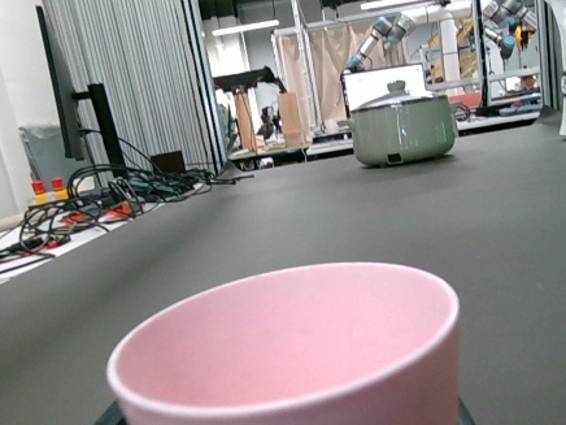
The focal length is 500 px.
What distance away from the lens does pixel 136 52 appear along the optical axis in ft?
9.729

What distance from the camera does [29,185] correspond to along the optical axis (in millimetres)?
2577

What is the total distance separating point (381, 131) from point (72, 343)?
2.987 ft

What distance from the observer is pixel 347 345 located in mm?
155

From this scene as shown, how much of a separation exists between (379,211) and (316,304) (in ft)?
1.658

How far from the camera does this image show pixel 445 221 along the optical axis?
1.720 ft

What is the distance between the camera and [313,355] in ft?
0.519

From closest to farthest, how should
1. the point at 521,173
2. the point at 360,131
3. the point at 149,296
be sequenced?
the point at 149,296 → the point at 521,173 → the point at 360,131

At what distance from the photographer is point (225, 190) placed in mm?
1272

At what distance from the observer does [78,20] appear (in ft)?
9.730

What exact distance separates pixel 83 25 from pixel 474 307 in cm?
314.4

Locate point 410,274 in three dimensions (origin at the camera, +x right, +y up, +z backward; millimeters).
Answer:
(36, -18, -140)

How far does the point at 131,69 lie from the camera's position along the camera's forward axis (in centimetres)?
298.3

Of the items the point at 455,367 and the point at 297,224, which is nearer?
the point at 455,367

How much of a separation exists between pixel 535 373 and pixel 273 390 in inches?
4.96

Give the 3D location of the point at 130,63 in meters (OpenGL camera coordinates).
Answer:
(-0.859, 0.843, -2.976)

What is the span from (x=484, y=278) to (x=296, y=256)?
20.3 centimetres

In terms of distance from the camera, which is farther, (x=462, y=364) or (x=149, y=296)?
(x=149, y=296)

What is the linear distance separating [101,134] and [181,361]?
138.7 centimetres

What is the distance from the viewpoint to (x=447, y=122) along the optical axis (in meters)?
1.163

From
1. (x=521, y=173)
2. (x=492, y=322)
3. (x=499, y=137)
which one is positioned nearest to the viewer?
(x=492, y=322)

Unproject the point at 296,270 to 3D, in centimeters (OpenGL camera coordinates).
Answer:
(0.5, -1.9, -16.4)

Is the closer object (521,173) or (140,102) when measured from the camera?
(521,173)
